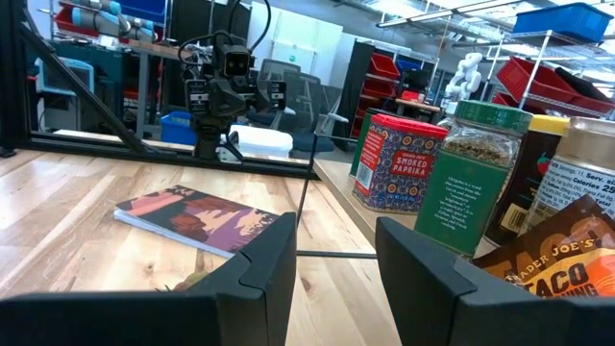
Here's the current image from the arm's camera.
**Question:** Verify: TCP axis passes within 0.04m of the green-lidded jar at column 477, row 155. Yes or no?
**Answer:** no

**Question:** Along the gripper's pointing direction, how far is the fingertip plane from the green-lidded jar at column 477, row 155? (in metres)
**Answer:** 0.090

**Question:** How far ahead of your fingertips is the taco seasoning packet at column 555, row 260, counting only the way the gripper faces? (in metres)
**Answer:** 0.054

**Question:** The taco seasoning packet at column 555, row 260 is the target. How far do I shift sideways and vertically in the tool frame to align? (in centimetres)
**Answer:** 13.3 right / 5.4 down

